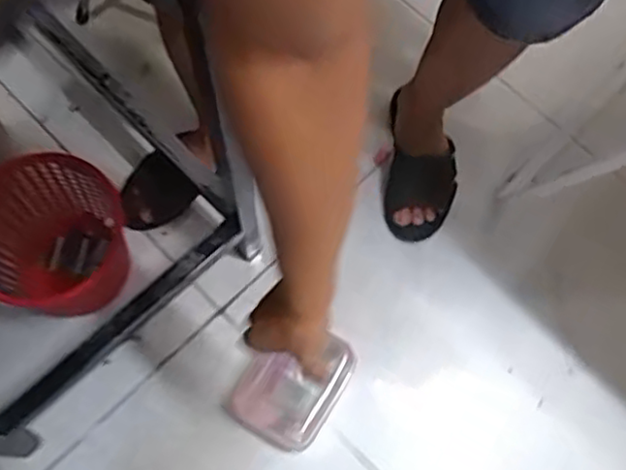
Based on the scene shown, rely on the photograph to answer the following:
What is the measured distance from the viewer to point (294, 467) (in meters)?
0.963

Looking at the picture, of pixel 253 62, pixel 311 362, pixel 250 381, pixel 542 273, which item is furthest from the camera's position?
pixel 542 273

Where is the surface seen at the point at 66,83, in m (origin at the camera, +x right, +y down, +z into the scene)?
(-0.396, -0.243, 1.109)

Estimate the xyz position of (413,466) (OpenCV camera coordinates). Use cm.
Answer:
(14.1, 32.6, 97.7)

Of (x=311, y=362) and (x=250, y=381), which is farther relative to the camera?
(x=250, y=381)

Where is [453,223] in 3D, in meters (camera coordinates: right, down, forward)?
(0.217, -0.018, 1.091)

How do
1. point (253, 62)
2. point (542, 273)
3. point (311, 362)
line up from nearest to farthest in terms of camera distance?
1. point (253, 62)
2. point (311, 362)
3. point (542, 273)

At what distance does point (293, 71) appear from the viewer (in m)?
0.391

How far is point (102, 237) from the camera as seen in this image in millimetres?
1037

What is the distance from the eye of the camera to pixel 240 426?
0.974m

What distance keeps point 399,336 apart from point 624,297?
32.9 centimetres

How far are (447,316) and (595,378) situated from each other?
0.224 m

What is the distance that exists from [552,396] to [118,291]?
2.136 ft

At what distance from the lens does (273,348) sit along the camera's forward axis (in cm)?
63.1

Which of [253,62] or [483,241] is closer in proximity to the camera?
[253,62]

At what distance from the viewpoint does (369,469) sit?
0.971 meters

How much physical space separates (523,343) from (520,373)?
0.045 metres

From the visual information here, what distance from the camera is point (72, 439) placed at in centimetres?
96.8

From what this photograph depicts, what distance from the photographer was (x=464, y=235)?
1090 mm

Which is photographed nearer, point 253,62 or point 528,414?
point 253,62

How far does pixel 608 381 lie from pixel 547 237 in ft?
0.734

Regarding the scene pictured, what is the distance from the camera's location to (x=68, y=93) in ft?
3.658

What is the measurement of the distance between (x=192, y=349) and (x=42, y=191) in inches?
12.11
